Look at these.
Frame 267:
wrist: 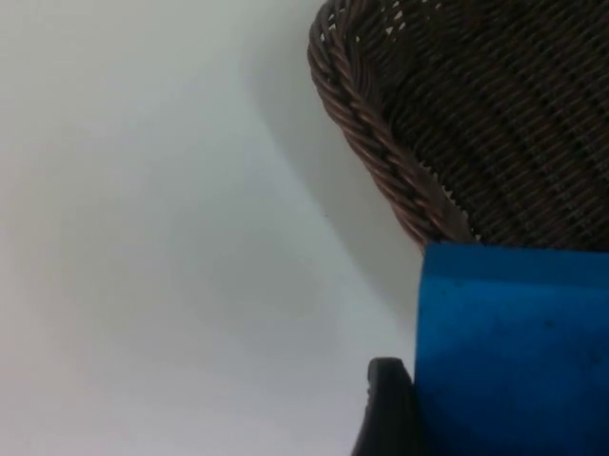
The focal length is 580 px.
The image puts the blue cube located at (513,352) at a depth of 10.2 centimeters.
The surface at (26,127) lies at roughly 32.2 centimeters from the camera.
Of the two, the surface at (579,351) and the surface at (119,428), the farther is the surface at (119,428).
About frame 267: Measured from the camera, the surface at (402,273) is 30.7 centimeters away.
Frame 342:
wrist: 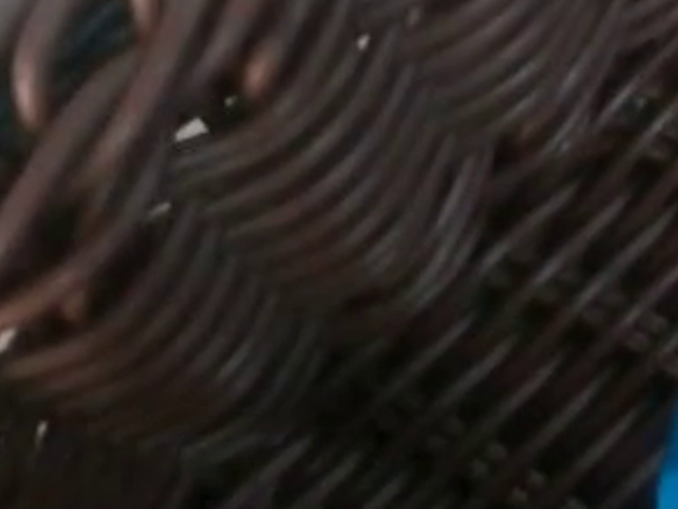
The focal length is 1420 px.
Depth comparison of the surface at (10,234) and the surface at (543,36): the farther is the surface at (543,36).
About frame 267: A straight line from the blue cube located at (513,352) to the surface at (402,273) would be 20.6 centimeters long.
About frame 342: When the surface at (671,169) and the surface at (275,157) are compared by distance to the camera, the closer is the surface at (275,157).
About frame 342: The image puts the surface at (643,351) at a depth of 16.4 centimeters.
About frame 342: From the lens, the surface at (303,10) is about 11.9 centimeters away.
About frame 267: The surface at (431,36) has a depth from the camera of 29.6 centimeters.
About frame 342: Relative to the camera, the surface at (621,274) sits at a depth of 16.6 centimeters.
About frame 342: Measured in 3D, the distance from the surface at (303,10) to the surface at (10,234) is 3.0 centimeters.
